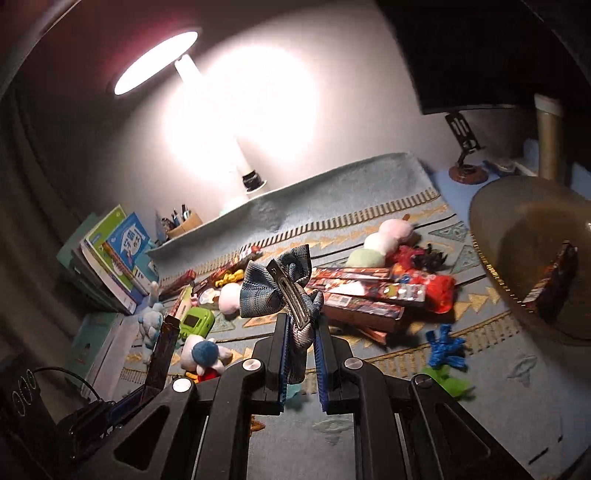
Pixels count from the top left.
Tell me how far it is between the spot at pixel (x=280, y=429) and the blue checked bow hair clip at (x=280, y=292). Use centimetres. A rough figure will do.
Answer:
17 centimetres
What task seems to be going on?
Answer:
The gripper is holding a checked bow hair clip above a cluttered surface.
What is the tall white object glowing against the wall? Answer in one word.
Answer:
Lamp
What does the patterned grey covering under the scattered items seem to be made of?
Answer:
Woven fabric
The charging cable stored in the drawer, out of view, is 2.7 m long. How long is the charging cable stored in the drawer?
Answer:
The charging cable in the drawer is 2.7 m long.
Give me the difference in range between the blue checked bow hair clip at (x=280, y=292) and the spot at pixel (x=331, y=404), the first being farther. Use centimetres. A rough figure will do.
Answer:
6 centimetres
